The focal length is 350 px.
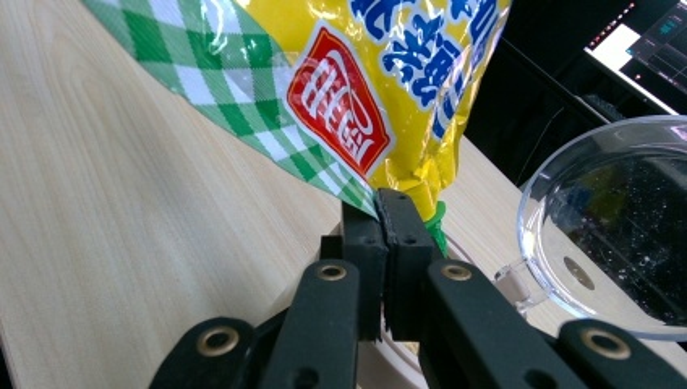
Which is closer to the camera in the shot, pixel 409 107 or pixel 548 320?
pixel 409 107

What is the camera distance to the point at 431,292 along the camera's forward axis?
0.07 meters

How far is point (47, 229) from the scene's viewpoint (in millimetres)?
164

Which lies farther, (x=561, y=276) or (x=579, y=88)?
(x=579, y=88)

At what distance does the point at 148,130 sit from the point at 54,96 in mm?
54

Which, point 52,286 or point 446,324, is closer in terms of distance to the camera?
point 446,324

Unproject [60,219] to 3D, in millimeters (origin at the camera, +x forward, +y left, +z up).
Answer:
(170, 137, -12)

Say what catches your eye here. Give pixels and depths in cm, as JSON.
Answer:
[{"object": "snack bag", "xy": [357, 89], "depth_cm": 12.7}]

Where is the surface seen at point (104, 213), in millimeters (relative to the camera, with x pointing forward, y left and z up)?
(183, 125, -10)

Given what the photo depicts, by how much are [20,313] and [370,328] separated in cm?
14.7

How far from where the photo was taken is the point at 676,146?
128mm

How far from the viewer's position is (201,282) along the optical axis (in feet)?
0.60

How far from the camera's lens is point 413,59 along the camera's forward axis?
13.5 centimetres

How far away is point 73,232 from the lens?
169 millimetres

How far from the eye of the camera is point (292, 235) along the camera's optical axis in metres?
0.24

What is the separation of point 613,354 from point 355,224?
0.185ft

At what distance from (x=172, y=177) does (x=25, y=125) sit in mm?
79

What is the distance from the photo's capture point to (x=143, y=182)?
207mm
